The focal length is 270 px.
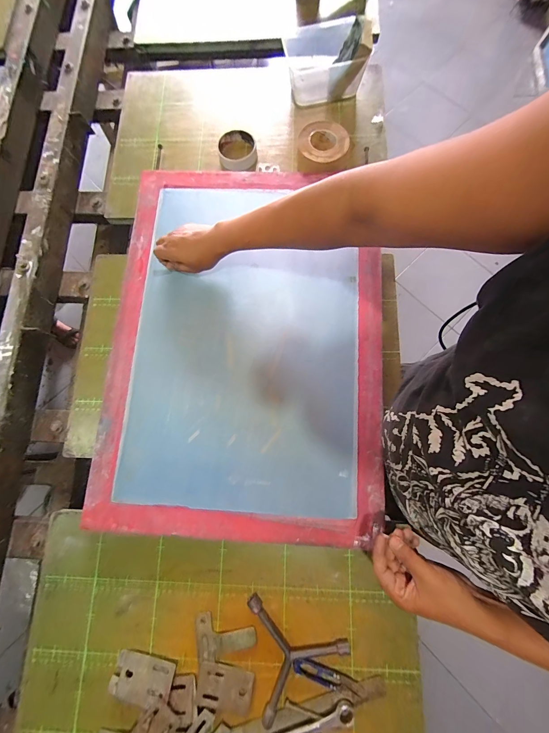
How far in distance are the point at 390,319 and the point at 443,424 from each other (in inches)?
10.57

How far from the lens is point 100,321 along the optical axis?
54.7 centimetres

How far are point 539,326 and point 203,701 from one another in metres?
0.61

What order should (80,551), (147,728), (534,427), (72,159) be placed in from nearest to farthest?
1. (534,427)
2. (147,728)
3. (80,551)
4. (72,159)

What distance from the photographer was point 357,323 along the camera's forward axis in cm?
48.2

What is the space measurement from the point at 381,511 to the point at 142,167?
83.0cm

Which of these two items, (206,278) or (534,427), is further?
(206,278)

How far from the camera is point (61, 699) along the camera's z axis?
1.315ft

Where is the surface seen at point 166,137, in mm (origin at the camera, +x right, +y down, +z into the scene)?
(-236, -502, 643)

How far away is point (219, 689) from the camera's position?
1.245 feet

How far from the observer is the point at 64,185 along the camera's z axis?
607 mm

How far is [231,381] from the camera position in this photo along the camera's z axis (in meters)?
0.48

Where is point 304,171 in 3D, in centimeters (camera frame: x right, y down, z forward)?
(6.2, -38.3, 56.4)

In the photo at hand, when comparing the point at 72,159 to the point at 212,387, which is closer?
the point at 212,387

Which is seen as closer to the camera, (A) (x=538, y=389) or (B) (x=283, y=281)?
(A) (x=538, y=389)

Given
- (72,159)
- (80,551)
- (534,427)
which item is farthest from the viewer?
(72,159)

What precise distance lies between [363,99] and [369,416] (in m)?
0.70

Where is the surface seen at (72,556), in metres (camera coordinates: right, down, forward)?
(-0.334, 0.317, 0.450)

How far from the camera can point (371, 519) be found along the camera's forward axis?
0.41 m

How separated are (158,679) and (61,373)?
4.939 ft

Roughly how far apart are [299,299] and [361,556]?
441 mm

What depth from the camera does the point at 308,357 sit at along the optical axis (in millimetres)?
478

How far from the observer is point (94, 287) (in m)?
0.57
